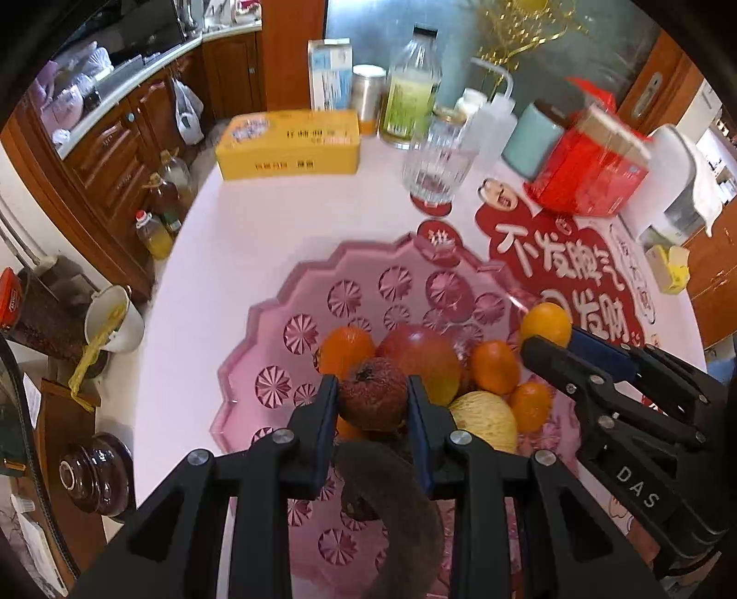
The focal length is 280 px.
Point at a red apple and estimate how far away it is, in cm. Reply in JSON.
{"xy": [418, 350], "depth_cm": 18.4}
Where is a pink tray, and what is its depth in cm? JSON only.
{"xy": [372, 285], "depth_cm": 22.2}
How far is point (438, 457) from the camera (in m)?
0.075
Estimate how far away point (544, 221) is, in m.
0.358
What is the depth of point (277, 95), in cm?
34.9
